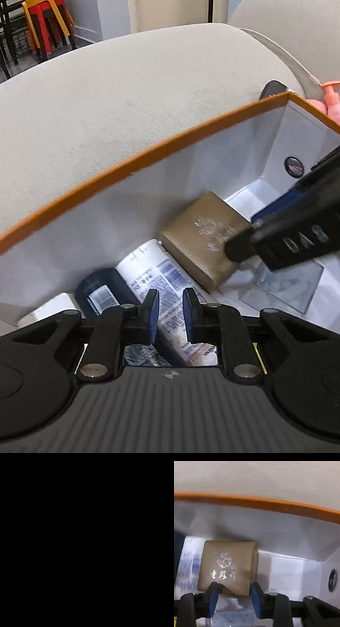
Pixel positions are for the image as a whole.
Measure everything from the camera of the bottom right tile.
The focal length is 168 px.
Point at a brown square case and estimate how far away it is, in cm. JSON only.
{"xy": [228, 568], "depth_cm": 17.0}
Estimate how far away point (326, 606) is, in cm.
7.5
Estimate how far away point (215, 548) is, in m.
0.18
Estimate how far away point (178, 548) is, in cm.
22.9
